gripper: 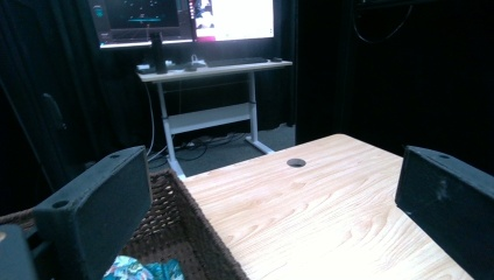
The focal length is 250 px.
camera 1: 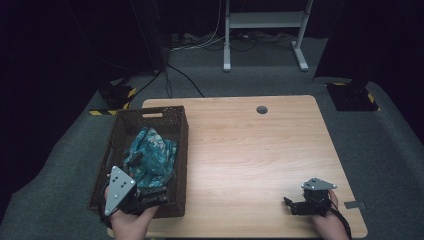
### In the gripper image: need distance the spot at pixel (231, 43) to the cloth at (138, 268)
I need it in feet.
6.2

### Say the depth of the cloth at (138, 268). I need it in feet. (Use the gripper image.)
1.0

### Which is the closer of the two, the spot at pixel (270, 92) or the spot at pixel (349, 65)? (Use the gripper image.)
spot at pixel (349, 65)

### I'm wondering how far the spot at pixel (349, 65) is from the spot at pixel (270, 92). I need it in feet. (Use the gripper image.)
3.3

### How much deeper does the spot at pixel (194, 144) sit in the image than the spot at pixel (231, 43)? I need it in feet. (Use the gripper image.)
1.1

